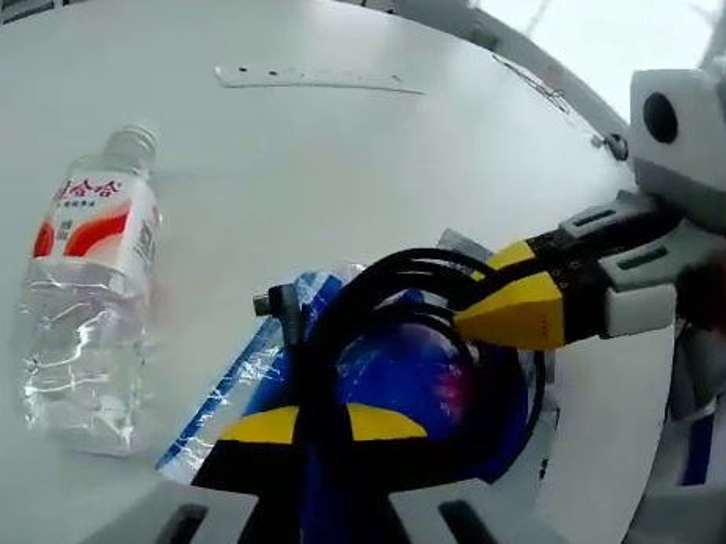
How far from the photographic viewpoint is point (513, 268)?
0.14 metres

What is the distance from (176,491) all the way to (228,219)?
15.5 centimetres

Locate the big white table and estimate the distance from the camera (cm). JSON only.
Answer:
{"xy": [283, 139], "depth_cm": 24.4}

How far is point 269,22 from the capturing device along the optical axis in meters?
0.43

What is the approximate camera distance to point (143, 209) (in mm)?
114

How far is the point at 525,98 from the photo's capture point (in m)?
0.79

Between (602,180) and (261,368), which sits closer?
(261,368)

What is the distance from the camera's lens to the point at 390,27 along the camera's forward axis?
2.267 feet

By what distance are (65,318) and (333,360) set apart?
0.319 feet

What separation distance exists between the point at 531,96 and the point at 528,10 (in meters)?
1.75

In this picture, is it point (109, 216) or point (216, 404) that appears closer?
point (109, 216)

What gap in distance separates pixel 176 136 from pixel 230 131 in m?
0.04

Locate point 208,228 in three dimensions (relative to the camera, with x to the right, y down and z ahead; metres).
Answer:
(-0.088, -0.025, 0.173)

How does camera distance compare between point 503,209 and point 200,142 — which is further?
point 503,209

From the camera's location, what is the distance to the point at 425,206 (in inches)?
10.23

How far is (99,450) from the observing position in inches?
3.55

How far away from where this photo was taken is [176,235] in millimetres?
163

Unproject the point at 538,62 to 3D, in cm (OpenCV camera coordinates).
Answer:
(133.1, -148.2, 180.4)
